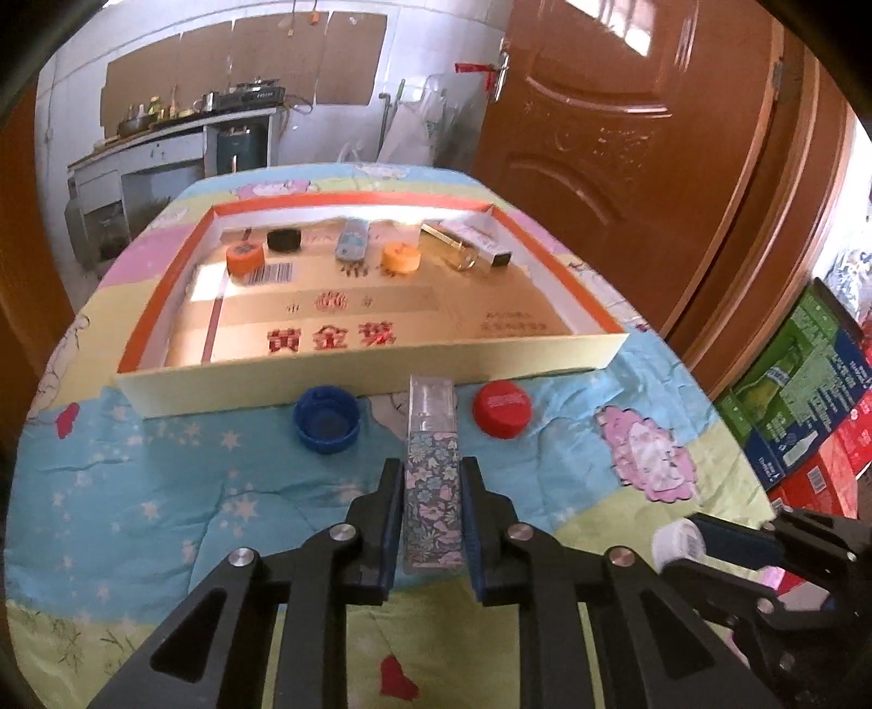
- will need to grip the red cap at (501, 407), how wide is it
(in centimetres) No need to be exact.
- 3 cm
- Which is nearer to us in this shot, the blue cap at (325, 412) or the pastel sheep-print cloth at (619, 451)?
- the blue cap
